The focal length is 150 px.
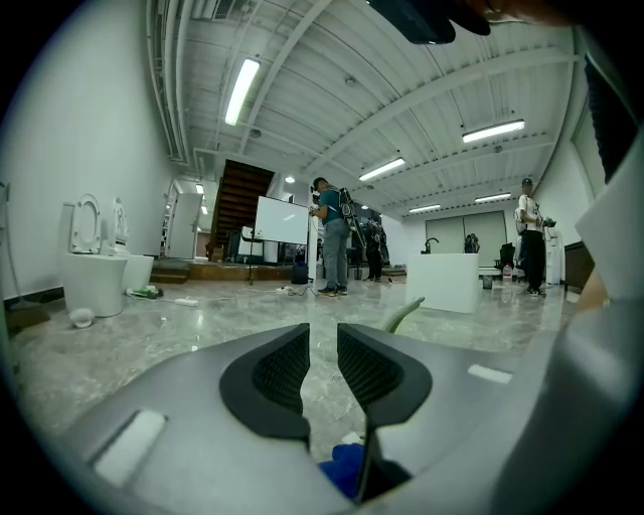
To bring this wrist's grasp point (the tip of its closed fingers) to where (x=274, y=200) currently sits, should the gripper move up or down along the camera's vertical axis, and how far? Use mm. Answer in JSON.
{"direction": "up", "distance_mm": 1102}

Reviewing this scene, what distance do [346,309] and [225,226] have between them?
4550 mm

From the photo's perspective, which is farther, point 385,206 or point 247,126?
point 385,206

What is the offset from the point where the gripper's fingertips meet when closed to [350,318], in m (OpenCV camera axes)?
(0.200, 0.465, 1.032)

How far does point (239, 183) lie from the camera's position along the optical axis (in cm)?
338.1

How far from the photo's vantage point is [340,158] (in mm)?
3131

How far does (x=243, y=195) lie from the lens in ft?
12.290

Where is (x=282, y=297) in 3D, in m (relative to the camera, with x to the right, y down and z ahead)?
(-0.495, 0.516, 1.706)

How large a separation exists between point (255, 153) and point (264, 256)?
8.245 ft

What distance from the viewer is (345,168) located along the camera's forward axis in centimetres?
322.3

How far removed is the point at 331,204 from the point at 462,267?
1.617 metres

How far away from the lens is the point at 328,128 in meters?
2.267

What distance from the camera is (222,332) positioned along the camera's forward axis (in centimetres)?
73.0

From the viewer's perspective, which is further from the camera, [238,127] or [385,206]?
[385,206]

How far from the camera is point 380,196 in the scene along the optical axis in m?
4.840

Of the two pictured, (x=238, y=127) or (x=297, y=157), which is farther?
(x=297, y=157)

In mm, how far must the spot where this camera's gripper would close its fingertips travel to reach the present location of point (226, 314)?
1239

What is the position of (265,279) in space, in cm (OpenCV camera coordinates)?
(-121.2, 53.0, 296.1)

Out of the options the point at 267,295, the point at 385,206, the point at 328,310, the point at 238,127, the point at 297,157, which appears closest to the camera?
the point at 328,310

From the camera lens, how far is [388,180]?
370.3 centimetres

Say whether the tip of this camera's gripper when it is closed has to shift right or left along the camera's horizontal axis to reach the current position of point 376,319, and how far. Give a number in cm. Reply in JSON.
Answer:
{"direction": "right", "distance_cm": 40.8}

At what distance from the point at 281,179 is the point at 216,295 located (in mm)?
3058

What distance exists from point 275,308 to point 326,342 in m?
0.702

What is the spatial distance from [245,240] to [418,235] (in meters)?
6.159

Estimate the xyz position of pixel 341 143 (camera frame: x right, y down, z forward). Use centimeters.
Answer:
(32.5, -209.7, 251.4)

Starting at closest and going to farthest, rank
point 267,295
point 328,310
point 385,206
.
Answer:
point 328,310 < point 267,295 < point 385,206

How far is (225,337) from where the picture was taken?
684 mm
